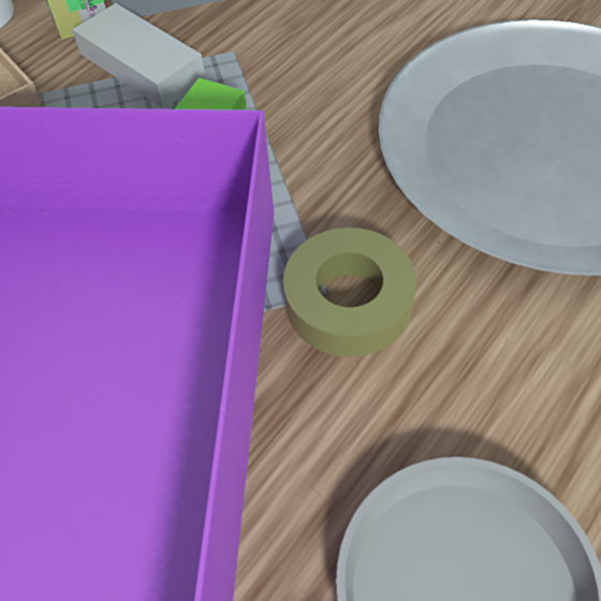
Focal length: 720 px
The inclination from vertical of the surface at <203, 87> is 90°.
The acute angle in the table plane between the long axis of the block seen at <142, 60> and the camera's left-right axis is 42°.
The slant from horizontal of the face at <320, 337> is 90°.
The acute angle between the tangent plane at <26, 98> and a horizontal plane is 90°.
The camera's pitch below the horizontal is 56°.
